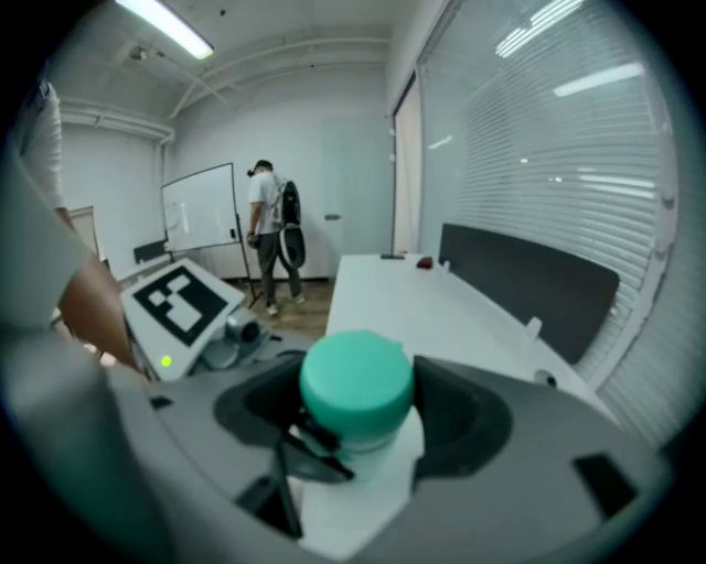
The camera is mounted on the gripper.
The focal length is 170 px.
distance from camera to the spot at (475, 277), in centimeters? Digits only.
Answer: 62.0
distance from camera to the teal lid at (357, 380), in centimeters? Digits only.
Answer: 7.0
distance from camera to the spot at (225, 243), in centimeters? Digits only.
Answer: 173.4
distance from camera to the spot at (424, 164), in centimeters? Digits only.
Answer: 105.7
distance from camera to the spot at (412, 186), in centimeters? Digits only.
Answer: 190.4
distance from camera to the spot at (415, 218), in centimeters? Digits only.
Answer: 214.8
